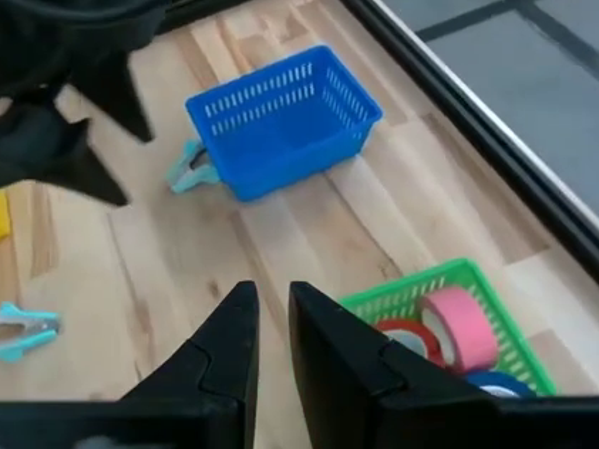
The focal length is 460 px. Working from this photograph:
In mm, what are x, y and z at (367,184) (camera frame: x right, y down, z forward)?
(63, -38, 453)

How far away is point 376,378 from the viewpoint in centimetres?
6.6

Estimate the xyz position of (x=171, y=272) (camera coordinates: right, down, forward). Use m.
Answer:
(-0.117, 0.043, 0.412)

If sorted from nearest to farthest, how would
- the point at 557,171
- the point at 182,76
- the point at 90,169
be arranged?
the point at 90,169
the point at 182,76
the point at 557,171

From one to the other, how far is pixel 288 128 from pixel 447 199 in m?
0.173

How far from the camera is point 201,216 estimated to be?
44.1 centimetres

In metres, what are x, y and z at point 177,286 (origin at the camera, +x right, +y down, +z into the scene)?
(-0.110, 0.055, 0.405)

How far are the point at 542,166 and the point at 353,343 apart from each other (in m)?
0.431

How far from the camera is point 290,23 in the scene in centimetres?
58.4

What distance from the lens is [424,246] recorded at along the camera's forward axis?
1.367ft

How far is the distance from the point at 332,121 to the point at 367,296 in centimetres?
22.5

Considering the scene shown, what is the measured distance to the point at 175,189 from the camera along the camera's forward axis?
45.3 centimetres

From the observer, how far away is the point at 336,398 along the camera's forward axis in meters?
0.077

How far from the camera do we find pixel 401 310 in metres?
0.355

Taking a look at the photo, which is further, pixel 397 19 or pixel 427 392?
pixel 397 19

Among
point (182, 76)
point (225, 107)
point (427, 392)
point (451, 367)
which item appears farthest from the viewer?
point (182, 76)

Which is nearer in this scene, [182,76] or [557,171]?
[182,76]

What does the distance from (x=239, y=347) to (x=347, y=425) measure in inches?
0.81

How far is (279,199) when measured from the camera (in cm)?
44.7

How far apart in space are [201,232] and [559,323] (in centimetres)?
30.3

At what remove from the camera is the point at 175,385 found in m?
0.060

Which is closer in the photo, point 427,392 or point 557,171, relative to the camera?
point 427,392

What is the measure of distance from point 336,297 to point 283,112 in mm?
214
